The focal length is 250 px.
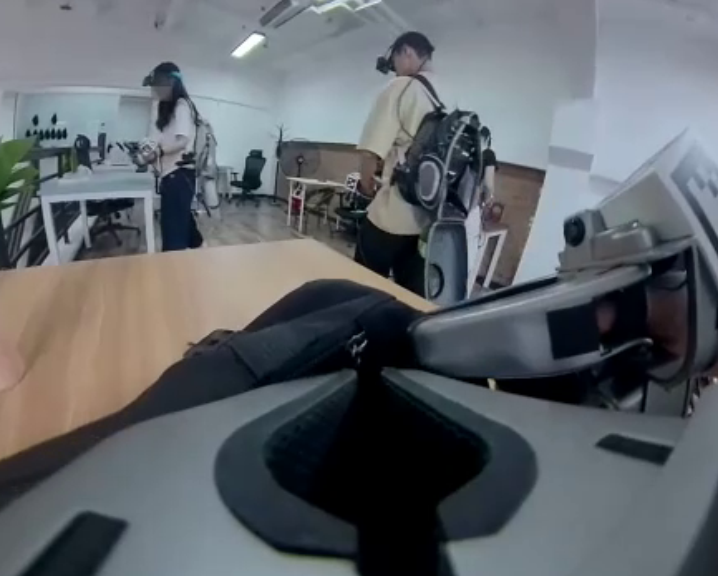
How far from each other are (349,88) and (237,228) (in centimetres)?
274.7

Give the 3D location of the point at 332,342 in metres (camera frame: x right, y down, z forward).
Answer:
(-0.010, 0.021, 0.095)

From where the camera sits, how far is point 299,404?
77 mm

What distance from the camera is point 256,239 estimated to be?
2896mm

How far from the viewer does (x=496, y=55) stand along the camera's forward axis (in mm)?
1804

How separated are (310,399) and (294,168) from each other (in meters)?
5.009

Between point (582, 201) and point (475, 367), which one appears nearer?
point (475, 367)

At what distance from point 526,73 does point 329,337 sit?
10.562ft

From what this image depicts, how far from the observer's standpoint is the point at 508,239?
242.5 cm

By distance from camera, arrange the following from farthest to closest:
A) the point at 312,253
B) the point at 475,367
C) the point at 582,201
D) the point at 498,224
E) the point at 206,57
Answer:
the point at 206,57, the point at 498,224, the point at 582,201, the point at 312,253, the point at 475,367

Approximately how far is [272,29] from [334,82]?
1.358 metres

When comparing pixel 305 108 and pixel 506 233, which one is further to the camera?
pixel 305 108

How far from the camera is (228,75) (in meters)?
3.454

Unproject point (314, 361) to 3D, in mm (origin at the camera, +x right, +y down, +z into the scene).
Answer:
(-16, 27, 90)

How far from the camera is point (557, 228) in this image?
74.69 inches

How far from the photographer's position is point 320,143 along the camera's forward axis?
12.647 ft

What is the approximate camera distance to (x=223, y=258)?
568 millimetres

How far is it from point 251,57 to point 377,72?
2882 mm

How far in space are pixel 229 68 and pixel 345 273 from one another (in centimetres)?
555.7

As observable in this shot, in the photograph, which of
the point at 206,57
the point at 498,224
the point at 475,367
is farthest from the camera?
the point at 206,57

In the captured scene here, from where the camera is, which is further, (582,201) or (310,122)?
(310,122)

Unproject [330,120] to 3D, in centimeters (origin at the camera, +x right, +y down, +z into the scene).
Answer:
(-48.7, -278.0, 357.5)

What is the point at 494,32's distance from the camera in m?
1.690
